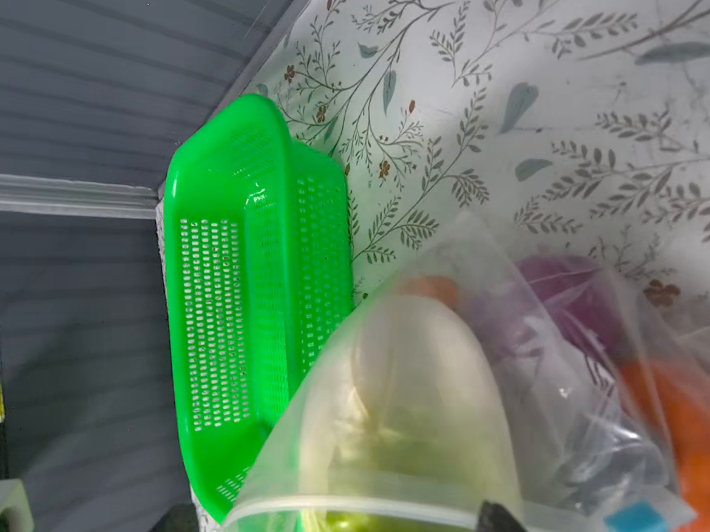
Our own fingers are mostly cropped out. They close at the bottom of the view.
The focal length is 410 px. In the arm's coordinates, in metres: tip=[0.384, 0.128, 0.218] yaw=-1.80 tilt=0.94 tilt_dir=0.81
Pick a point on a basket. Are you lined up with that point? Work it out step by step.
Basket: at (256, 239)
Where the gripper would land if lowered straight down: (615, 378)
Offset right in the picture: about -0.391 m
Offset up in the picture: about 0.097 m
Picture right, in the arm's axes = (cos(yaw), sin(yaw)) = (cos(-1.80), sin(-1.80)) = (-0.227, -0.974)
Picture up, in the arm's axes = (-sin(yaw), cos(yaw)) = (0.974, -0.227)
Move = offset right * picture right + offset up * picture up = -0.391 * (-0.227, -0.974) + 0.097 * (0.974, -0.227) = (0.183, 0.359) m
New position = tip + move = (0.384, 0.128) + (0.183, 0.359) = (0.567, 0.487) m
Distance to move = sqrt(0.183^2 + 0.359^2) = 0.403 m
Lined up (within 0.02 m)? 0.403 >= 0.02, so no
